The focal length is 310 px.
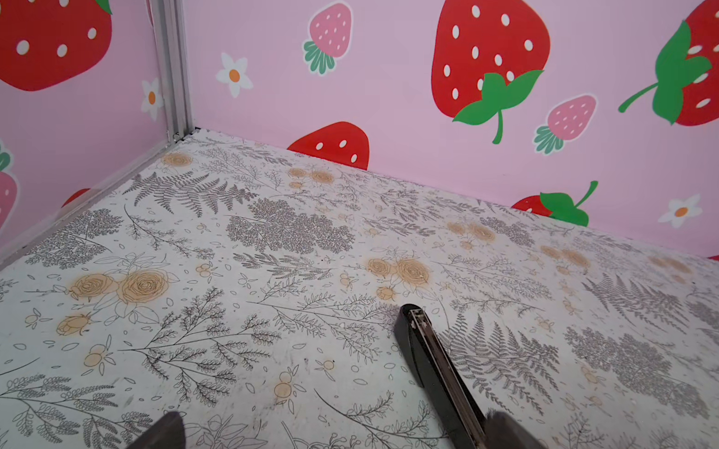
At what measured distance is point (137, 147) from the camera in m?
0.487

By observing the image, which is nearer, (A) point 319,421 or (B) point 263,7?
(A) point 319,421

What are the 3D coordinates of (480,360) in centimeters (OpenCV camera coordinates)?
(11.3, 12.2, 29.1)

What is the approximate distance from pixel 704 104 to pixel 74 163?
904 millimetres

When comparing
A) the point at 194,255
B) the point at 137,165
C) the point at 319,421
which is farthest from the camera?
the point at 137,165

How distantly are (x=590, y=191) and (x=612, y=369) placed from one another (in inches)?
14.80

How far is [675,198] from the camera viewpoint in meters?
0.600

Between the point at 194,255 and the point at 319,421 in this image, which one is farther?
the point at 194,255

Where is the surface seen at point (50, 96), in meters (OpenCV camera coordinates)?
(-0.344, -0.133, 0.331)

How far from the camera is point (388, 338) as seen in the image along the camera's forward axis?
0.940 feet

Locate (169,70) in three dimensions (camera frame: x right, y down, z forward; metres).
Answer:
(-0.318, -0.239, 0.515)

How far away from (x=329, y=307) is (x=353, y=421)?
103 millimetres

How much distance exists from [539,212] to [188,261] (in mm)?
620

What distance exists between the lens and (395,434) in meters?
0.218

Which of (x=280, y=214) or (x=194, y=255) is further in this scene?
(x=280, y=214)

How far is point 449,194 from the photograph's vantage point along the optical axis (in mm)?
569

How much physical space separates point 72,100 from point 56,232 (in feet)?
0.550

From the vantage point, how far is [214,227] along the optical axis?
1.148ft

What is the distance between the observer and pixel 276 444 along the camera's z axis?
19.3 cm

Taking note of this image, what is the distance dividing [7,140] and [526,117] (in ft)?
2.250

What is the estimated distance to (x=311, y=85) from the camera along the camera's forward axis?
544mm

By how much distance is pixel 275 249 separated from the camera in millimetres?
345

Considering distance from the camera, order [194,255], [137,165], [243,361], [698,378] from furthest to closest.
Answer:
[137,165], [698,378], [194,255], [243,361]
